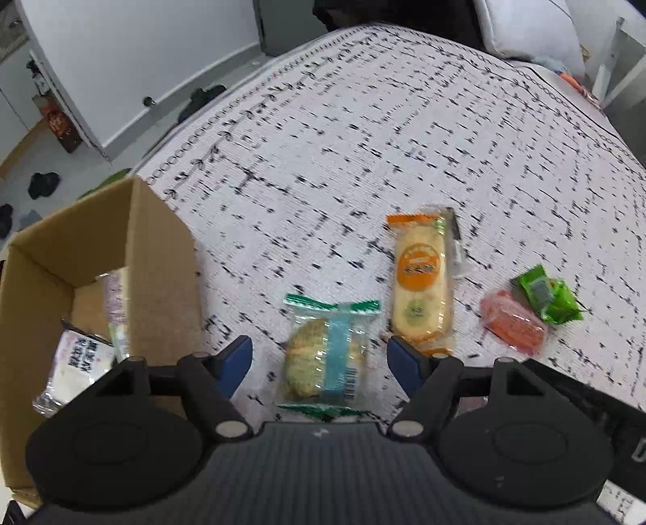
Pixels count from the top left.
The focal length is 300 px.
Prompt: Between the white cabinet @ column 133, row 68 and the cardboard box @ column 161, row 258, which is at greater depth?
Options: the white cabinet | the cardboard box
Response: the white cabinet

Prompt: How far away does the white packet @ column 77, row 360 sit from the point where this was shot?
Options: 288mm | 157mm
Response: 157mm

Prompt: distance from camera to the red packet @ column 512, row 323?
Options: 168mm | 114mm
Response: 168mm

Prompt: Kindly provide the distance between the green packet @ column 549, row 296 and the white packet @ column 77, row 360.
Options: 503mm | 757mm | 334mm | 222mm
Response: 334mm

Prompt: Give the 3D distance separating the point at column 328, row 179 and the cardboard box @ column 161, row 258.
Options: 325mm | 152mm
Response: 152mm

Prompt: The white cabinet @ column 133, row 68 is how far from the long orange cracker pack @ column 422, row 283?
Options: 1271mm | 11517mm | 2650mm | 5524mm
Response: 1271mm

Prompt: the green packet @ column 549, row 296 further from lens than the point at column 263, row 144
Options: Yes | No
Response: No

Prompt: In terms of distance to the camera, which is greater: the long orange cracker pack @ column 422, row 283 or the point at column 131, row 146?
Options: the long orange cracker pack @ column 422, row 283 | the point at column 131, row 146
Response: the point at column 131, row 146

